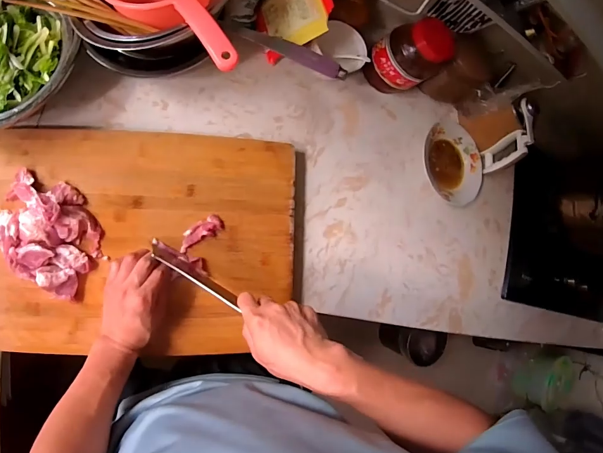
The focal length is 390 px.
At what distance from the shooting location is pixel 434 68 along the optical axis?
0.581 meters

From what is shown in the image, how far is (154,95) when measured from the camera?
19.84 inches

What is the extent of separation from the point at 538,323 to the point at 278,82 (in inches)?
30.05

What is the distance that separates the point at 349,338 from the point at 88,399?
1.165 meters

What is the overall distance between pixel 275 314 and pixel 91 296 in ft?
0.826

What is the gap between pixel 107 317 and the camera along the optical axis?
1.418 feet

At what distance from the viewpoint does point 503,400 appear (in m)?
1.364

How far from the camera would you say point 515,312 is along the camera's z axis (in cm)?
75.5

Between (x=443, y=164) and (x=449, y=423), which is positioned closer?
(x=449, y=423)

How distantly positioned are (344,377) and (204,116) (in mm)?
395

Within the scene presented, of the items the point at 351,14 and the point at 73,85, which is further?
the point at 351,14

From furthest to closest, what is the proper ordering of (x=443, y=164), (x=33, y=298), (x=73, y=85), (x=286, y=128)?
(x=443, y=164), (x=286, y=128), (x=73, y=85), (x=33, y=298)

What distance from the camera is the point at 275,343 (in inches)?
15.59

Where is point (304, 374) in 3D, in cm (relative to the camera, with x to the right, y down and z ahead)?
(0.5, 15.2, 38.1)

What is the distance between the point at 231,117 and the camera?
0.546 meters

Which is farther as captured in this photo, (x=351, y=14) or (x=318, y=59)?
(x=351, y=14)

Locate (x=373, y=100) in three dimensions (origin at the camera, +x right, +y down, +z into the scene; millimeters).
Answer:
(128, -220, 651)

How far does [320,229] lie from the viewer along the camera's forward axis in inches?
23.87

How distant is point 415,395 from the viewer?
0.362 metres

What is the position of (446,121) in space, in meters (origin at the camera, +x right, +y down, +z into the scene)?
(0.280, -0.201, 0.693)

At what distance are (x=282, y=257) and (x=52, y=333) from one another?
33.9 cm

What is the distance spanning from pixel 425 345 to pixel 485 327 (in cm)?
53.9

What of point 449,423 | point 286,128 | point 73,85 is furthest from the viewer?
point 286,128
